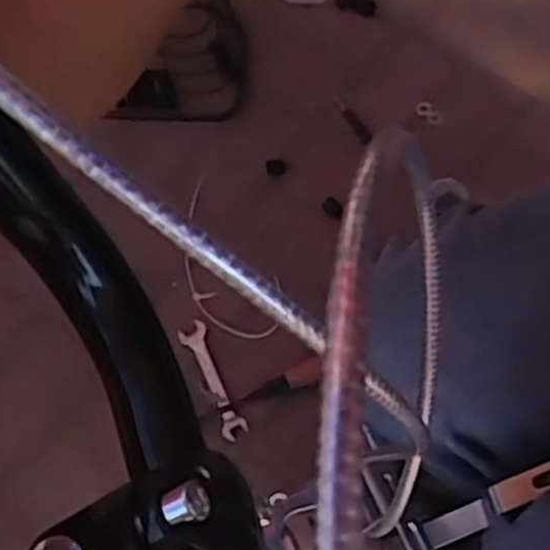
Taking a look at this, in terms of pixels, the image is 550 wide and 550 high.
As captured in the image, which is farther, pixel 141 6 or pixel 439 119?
pixel 439 119

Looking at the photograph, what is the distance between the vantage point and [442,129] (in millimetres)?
1008

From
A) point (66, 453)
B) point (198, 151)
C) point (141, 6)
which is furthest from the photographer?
point (198, 151)

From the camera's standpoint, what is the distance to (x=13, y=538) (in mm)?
300

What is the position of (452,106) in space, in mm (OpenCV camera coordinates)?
(229, -216, 1014)

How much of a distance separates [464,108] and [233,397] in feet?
1.584

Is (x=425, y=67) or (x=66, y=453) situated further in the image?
(x=425, y=67)

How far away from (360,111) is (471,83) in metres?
0.152

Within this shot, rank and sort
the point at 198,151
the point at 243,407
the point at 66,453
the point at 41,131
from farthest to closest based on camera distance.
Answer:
the point at 198,151
the point at 243,407
the point at 66,453
the point at 41,131

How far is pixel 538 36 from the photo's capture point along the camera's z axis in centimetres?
103.3

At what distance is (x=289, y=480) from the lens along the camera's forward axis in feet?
2.658

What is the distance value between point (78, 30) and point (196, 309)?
64.4 cm

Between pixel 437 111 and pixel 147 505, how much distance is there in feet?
2.901

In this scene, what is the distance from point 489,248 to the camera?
1.171 ft

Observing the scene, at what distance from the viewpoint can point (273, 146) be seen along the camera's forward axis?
0.996m

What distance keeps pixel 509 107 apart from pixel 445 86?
0.294 feet

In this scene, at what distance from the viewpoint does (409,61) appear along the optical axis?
1.013 m

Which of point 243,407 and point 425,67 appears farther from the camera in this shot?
point 425,67

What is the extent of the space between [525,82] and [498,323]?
30.69 inches

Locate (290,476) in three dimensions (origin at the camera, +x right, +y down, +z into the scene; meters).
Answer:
(0.016, 0.213, 0.811)

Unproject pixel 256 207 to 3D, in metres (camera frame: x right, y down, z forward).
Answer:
(-0.020, -0.081, 0.988)

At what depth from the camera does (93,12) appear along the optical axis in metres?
0.274

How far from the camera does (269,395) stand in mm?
841
